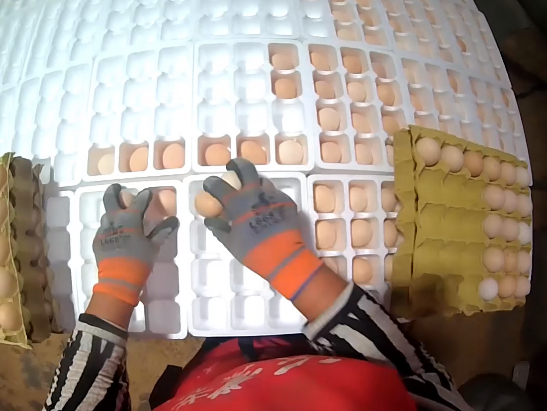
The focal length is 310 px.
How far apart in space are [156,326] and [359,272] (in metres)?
0.348

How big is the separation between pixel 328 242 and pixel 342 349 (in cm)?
21.6

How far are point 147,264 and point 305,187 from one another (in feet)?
0.820

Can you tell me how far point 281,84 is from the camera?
496 mm

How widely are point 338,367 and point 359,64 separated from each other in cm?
51.0

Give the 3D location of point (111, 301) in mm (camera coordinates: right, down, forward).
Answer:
(-192, 111, 316)

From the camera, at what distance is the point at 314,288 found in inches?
12.45

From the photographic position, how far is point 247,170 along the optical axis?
35.7 cm

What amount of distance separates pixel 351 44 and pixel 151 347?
138.5 centimetres

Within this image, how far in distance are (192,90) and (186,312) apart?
34.8 cm

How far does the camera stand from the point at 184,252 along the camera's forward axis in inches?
17.08

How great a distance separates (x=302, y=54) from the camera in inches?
19.12

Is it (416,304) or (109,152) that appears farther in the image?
(109,152)

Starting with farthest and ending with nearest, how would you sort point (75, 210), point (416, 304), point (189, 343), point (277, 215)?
point (189, 343), point (75, 210), point (416, 304), point (277, 215)

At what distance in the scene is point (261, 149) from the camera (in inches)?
19.65

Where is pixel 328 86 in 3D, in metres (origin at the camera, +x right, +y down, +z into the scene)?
(0.105, -0.221, 0.531)

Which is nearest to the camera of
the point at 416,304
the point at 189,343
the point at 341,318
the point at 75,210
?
the point at 341,318

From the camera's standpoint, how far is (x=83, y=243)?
41.9 cm

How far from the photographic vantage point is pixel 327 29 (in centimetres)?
51.1

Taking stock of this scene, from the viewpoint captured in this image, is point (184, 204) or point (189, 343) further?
point (189, 343)

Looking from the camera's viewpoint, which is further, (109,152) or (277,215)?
(109,152)

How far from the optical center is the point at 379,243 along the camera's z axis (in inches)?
18.47

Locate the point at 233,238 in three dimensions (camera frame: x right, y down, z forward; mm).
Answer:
(-47, 38, 352)
